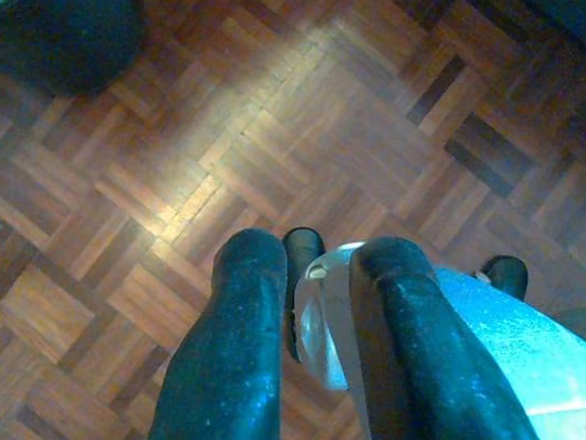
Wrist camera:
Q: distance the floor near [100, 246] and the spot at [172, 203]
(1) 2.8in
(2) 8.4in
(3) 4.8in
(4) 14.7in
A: (3)
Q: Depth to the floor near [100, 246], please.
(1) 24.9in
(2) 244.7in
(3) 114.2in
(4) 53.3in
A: (1)
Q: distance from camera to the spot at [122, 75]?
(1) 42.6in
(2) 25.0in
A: (2)
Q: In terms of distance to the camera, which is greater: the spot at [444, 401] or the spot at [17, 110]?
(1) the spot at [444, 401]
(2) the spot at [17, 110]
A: (2)
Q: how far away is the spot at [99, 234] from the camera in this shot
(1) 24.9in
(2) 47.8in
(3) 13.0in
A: (1)
